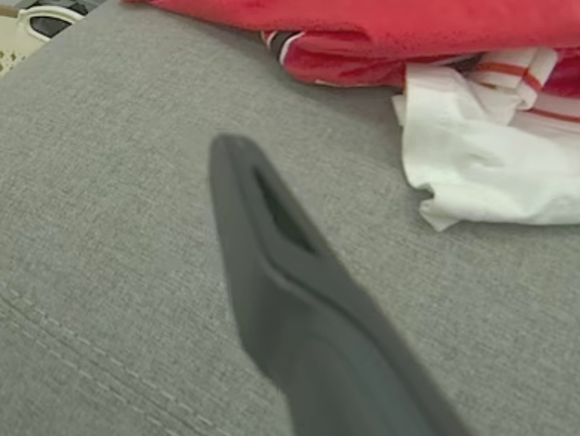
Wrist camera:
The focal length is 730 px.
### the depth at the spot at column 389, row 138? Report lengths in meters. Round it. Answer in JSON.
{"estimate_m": 0.31}

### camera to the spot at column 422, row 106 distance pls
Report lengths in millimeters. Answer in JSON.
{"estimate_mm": 280}

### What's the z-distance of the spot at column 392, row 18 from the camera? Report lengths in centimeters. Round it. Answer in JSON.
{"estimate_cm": 29}

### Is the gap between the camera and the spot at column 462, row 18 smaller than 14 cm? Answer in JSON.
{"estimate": false}

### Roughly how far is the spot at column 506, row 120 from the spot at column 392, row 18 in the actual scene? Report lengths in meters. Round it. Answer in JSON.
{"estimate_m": 0.06}

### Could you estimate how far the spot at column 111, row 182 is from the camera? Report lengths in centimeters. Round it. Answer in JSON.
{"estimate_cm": 27}

